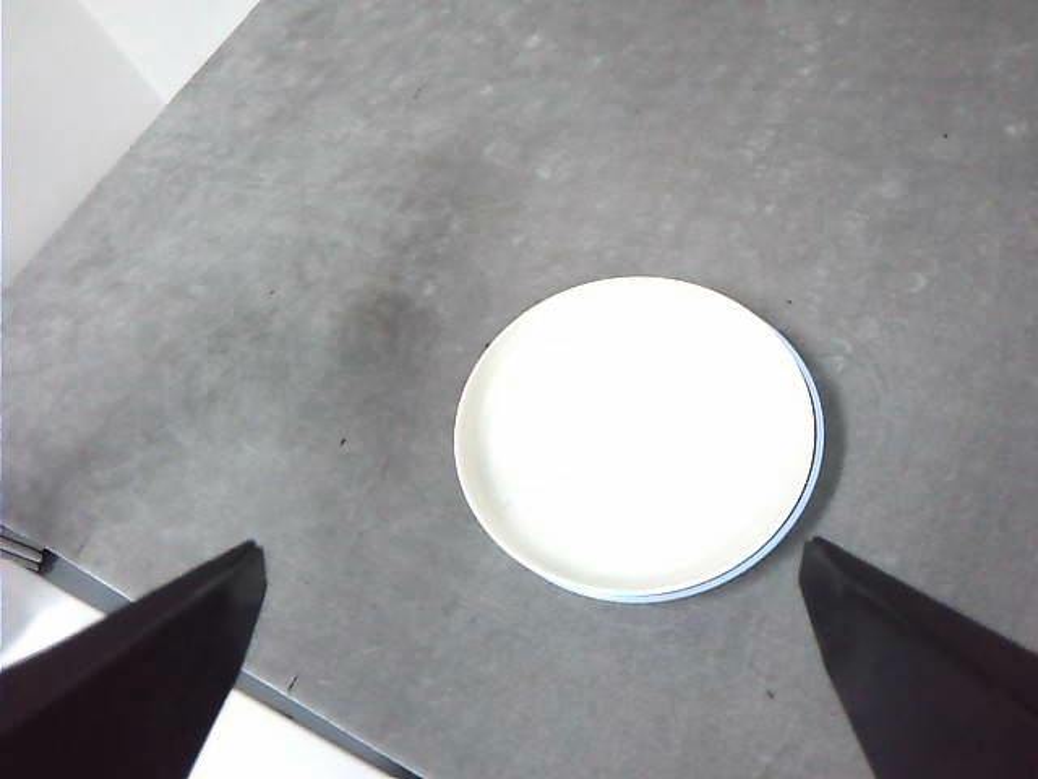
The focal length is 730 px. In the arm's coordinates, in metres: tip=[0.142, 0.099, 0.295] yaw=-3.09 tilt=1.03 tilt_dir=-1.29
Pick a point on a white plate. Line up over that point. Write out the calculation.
White plate: pixel (631, 430)
Going straight down, the gripper lands: below the picture
Gap right in the picture ≈ -0.034 m
Gap up in the picture ≈ 0.189 m
Picture right, in the arm's axes = (cos(yaw), sin(yaw)) = (cos(-3.09), sin(-3.09)) = (-0.999, -0.052)
Picture up, in the arm's axes = (-sin(yaw), cos(yaw)) = (0.052, -0.999)
Move = gap right × picture right + gap up × picture up = -0.034 × (-0.999, -0.052) + 0.189 × (0.052, -0.999) = (0.044, -0.187) m
Goal = tip + move = (0.142, 0.099) + (0.044, -0.187) = (0.186, -0.088) m
Length of the move = √(0.044² + (-0.187)²) = 0.192 m
Lined up before the move (within 0.02 m)? 0.192 ≥ 0.02, so no
